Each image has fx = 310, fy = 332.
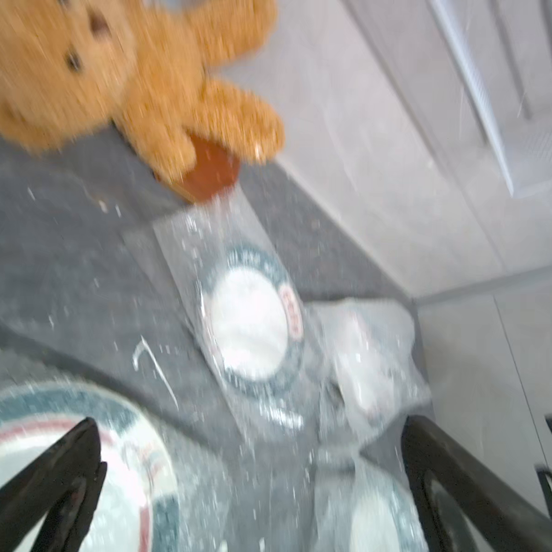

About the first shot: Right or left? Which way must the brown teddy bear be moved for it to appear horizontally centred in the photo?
right
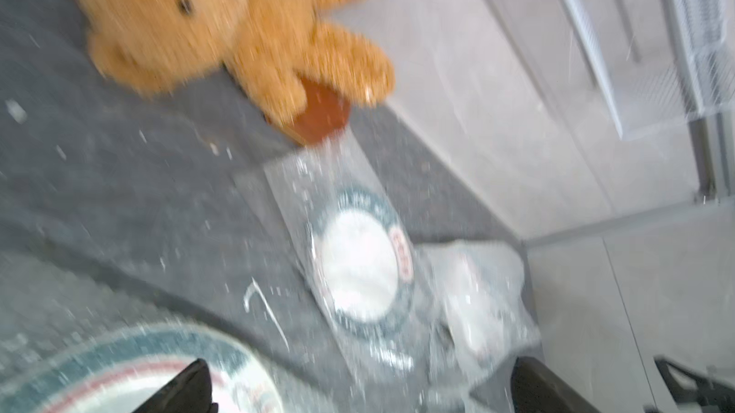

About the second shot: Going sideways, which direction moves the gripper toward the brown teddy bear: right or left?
left
